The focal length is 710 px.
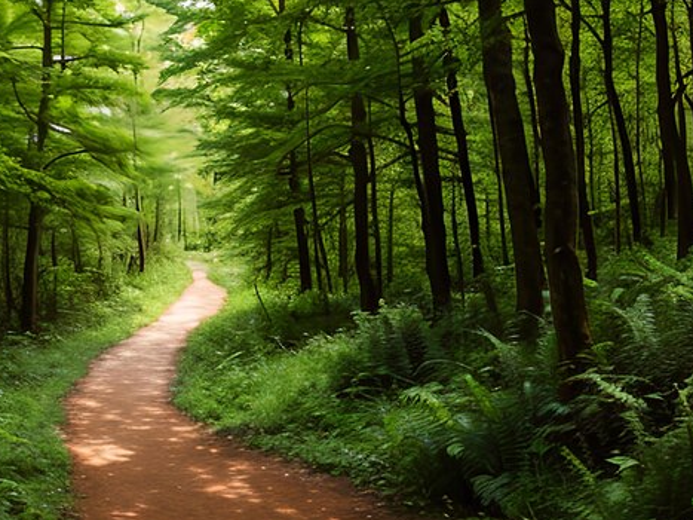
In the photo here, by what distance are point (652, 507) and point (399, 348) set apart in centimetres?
670

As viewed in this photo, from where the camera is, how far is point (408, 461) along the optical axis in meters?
7.85

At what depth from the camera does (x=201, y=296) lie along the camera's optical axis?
37.4 metres

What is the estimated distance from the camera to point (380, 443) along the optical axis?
9259mm

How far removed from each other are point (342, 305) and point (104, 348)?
782 centimetres

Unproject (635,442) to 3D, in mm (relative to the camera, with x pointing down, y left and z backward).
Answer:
(1674, -2668, -6635)

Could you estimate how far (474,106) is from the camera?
22901 mm

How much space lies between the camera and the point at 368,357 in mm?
12137

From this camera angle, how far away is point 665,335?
25.3 feet

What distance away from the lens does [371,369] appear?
1202cm

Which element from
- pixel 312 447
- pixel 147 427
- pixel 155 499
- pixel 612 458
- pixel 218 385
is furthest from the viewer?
pixel 218 385

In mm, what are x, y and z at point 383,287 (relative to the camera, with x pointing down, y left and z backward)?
(826, -1123, -21660)

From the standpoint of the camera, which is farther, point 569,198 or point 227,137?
point 227,137

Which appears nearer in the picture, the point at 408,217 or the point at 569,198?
the point at 569,198

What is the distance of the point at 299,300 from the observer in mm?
19911

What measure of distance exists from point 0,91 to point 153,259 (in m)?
25.4

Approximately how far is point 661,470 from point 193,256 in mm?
54849

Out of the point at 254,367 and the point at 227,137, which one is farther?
the point at 227,137

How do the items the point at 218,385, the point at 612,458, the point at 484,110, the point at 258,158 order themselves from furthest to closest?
the point at 484,110
the point at 258,158
the point at 218,385
the point at 612,458

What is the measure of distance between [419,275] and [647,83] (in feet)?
32.3

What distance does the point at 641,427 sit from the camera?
237 inches

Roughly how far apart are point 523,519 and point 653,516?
1302mm

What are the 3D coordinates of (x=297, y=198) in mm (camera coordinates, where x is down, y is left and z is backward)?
(-1721, 1366, -19881)
